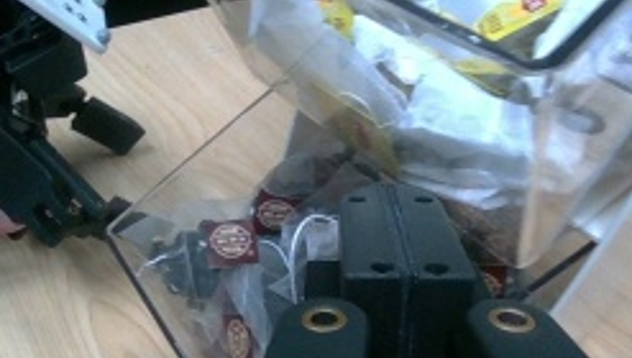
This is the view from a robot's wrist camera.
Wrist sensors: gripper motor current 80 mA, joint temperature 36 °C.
1. In this picture, how far from the camera is the spot at (405, 147)? [centimeters]
14.7
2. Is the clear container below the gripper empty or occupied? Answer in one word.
Occupied
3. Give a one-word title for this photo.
Packets
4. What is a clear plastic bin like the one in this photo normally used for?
Holding and storing small items
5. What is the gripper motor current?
The gripper motor current is 80 mA.
